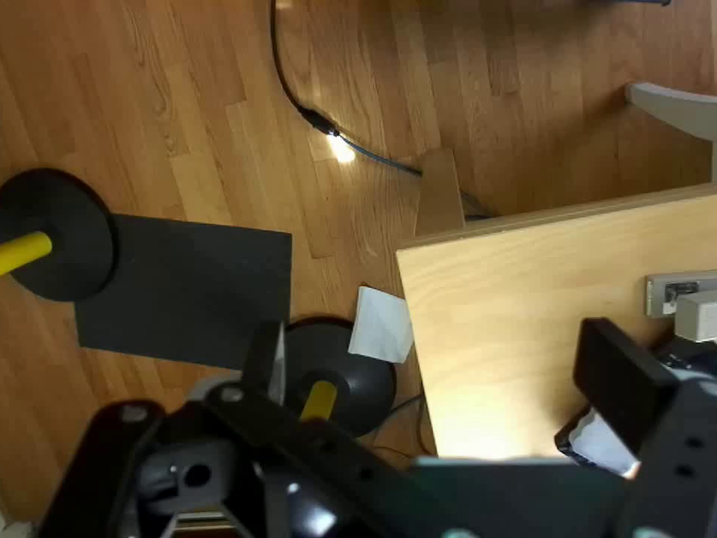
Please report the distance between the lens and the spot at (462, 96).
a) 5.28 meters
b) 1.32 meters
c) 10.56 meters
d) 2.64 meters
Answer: b
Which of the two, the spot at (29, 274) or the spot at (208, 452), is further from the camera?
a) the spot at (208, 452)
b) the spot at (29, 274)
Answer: b
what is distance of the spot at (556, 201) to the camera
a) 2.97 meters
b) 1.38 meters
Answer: b
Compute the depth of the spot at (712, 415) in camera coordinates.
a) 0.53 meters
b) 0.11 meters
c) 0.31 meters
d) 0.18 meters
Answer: b
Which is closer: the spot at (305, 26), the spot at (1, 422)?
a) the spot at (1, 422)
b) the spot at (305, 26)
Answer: b
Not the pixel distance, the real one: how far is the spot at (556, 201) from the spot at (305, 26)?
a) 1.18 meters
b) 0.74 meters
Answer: b
